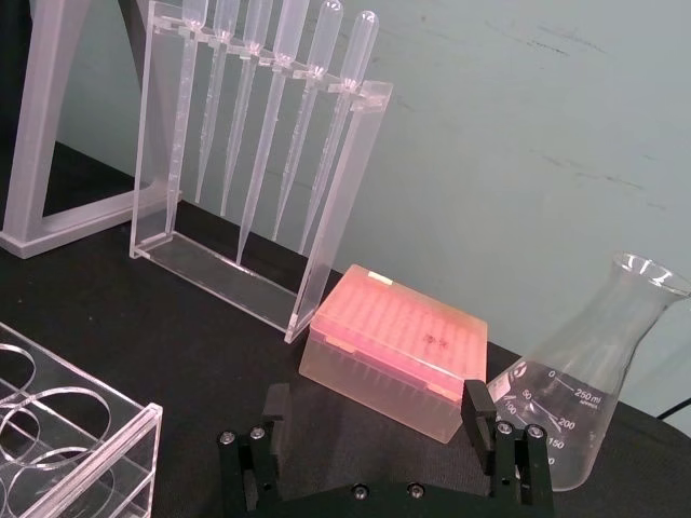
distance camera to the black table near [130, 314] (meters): 0.29
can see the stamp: no
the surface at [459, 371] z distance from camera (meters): 0.25
